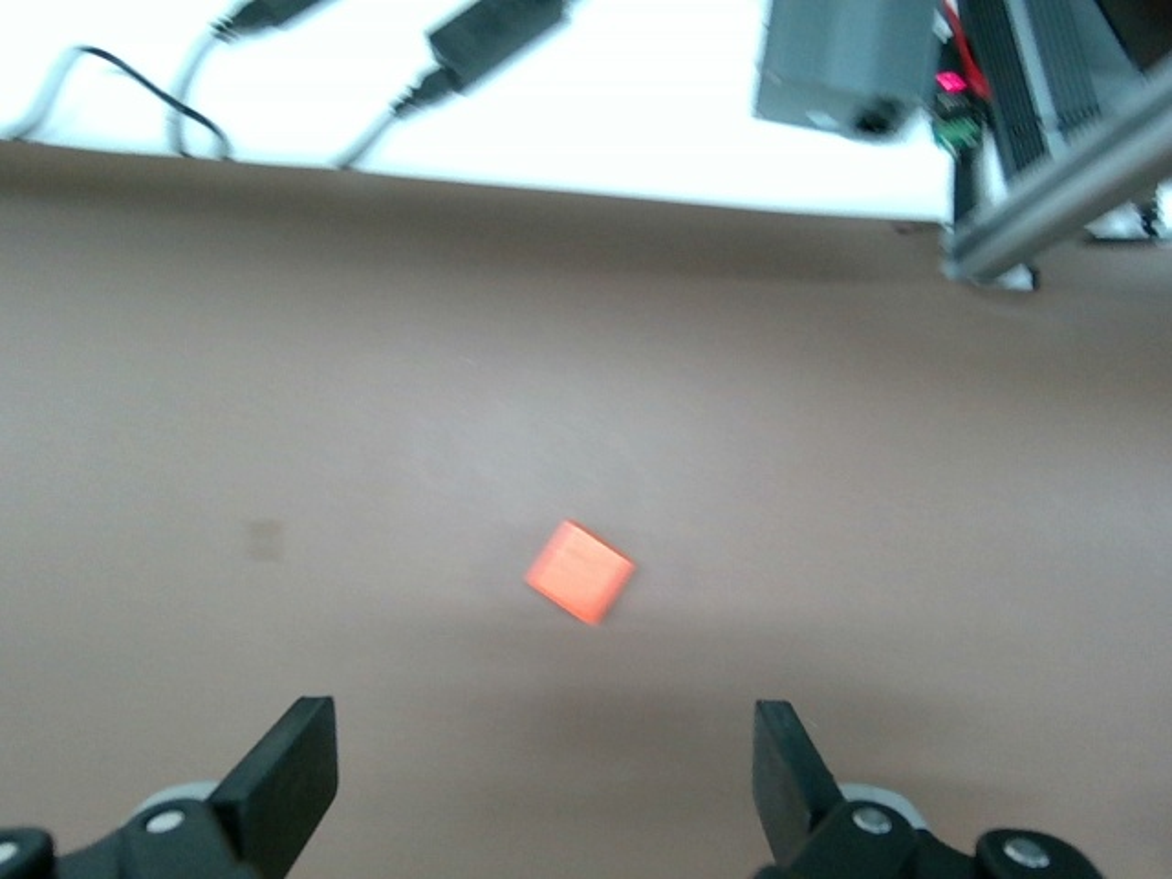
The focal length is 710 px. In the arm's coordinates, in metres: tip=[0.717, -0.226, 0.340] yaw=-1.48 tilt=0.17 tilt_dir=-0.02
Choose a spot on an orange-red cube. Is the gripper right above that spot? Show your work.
Orange-red cube: pixel (575, 572)
Where the gripper would land: (569, 580)
Error right in the image ≈ 0.004 m
Error up in the image ≈ 0.005 m
Image right, in the arm's axes = (cos(yaw), sin(yaw)) = (cos(-1.48), sin(-1.48)) = (0.091, -0.996)
Image up, in the arm's axes = (-sin(yaw), cos(yaw)) = (0.996, 0.091)
Move = error right × image right + error up × image up = 0.004 × (0.091, -0.996) + 0.005 × (0.996, 0.091) = (0.005, -0.004) m
New position = tip + move = (0.717, -0.226) + (0.005, -0.004) = (0.722, -0.230) m
Distance to move = √(0.005² + (-0.004)²) = 0.006 m
Lined up (within 0.02 m)? 0.006 < 0.02, so yes
